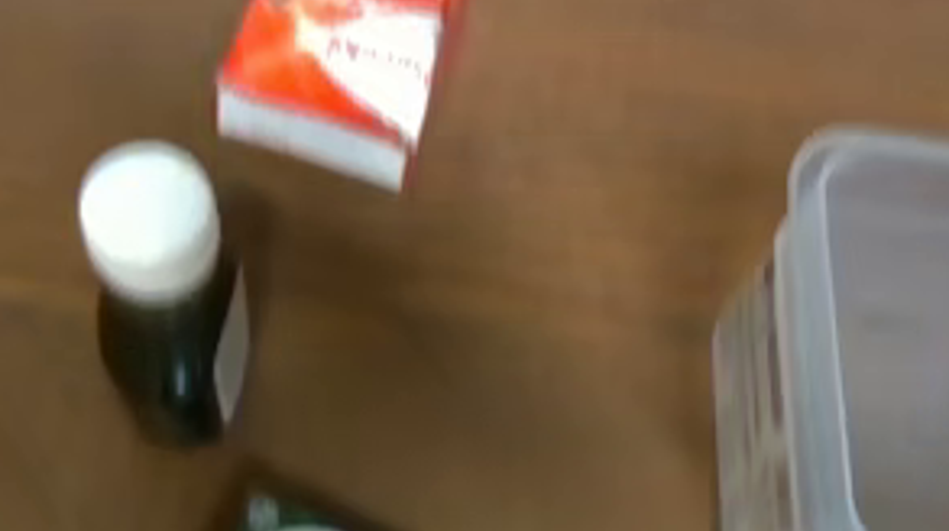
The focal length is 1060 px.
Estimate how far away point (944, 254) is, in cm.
34.9
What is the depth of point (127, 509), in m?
0.32
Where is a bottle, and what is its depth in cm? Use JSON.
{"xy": [173, 312], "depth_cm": 25.3}
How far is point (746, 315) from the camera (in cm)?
33.8
